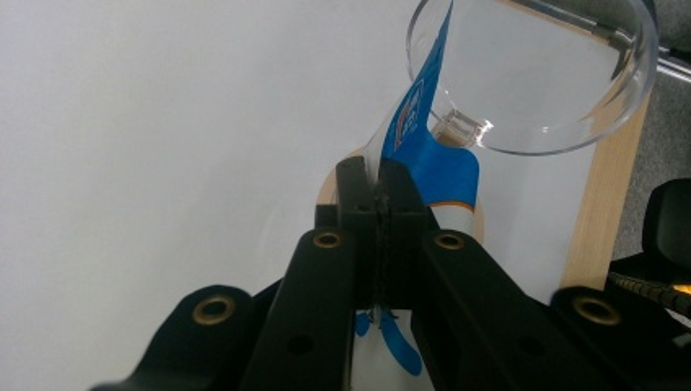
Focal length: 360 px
how far is it the spot at pixel (72, 79) to the spot at pixel (523, 250)
(A) 364mm
(B) 79mm
(C) 785mm
(D) 169mm
A
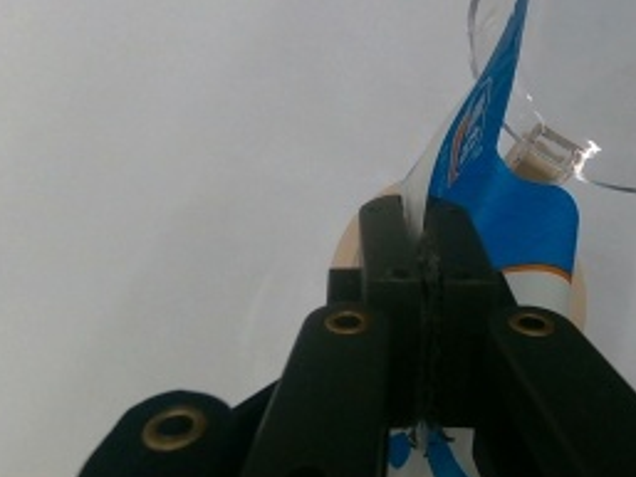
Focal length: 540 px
how far is it the spot at pixel (144, 137) to the spot at pixel (350, 132)
(A) 170mm
(B) 102mm
B
